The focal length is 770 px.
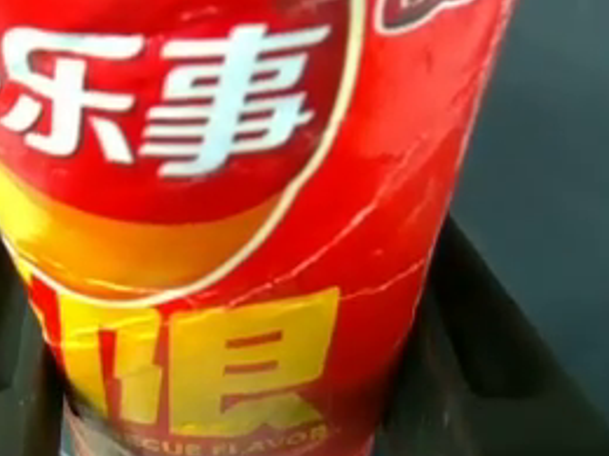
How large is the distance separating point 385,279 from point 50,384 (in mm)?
40

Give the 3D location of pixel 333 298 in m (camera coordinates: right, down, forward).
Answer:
(0.002, 0.007, 0.075)

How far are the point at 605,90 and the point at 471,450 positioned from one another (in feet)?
0.80

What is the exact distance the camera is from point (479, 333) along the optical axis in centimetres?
9.9

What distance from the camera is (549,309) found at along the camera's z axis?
241 millimetres

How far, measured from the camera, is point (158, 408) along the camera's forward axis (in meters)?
0.08

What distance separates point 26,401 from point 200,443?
0.070 ft

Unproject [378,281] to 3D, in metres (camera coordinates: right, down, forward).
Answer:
(0.007, 0.005, 0.077)

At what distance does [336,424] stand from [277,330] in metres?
0.03

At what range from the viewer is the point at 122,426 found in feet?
0.29

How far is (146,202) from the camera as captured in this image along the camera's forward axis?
60 mm

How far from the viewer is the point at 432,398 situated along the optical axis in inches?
3.62

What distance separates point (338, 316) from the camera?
0.08 metres

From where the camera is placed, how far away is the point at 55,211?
2.47 inches

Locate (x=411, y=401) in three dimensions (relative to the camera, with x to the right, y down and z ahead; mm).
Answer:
(12, 21, 100)

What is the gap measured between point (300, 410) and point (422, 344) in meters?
0.02

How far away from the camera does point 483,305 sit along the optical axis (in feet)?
0.33
